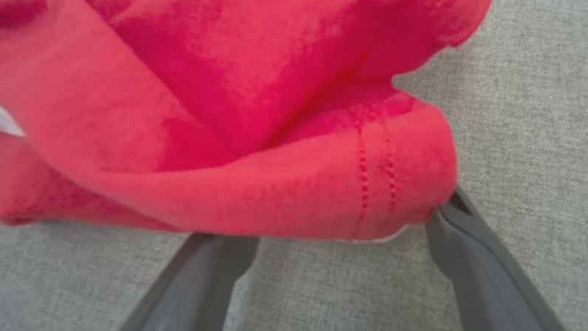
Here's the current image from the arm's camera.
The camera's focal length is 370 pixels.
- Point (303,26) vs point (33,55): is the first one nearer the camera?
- yep
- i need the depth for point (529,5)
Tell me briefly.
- Roughly 5.4 in.
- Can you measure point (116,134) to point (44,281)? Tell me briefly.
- Somewhere around 2.8 in.
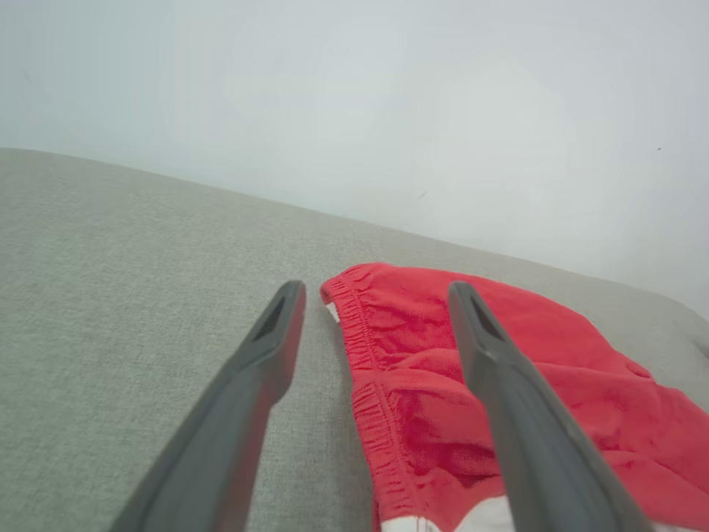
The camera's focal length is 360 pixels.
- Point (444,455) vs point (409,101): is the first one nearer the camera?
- yep
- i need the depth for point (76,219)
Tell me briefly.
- Roughly 11.3 in.
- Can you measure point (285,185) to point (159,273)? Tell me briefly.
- Somewhere around 14.3 in.
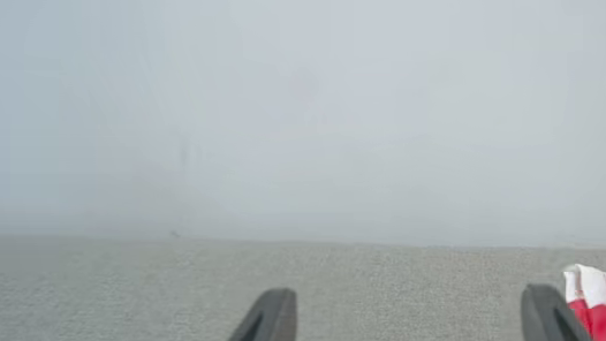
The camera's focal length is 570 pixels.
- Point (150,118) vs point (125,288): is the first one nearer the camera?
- nope
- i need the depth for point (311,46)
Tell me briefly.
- Roughly 22.1 in.
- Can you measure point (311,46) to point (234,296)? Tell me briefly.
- Somewhere around 10.2 in.
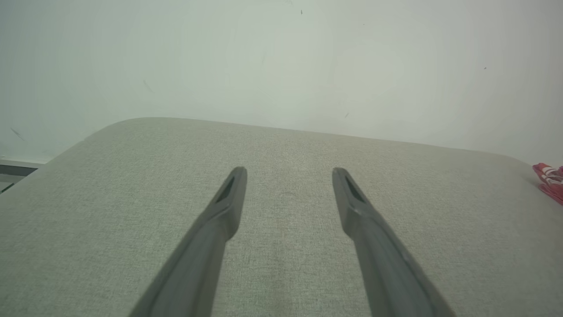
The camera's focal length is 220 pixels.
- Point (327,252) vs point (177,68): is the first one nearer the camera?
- yep
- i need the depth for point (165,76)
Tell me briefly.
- Roughly 22.9 in.
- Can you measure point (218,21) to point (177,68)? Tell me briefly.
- Somewhere around 6.4 in.
